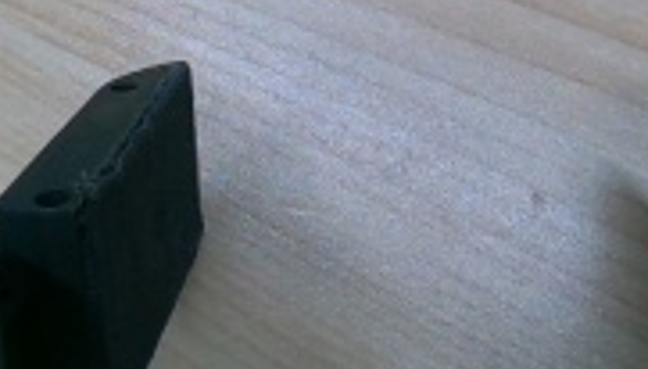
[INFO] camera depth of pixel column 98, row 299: 6.8 cm.
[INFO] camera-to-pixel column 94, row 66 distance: 11.8 cm.
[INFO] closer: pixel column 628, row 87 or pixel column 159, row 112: Pixel column 159, row 112.
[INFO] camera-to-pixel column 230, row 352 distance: 10.2 cm.
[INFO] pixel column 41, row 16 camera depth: 12.2 cm.
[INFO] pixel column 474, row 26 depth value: 11.8 cm.
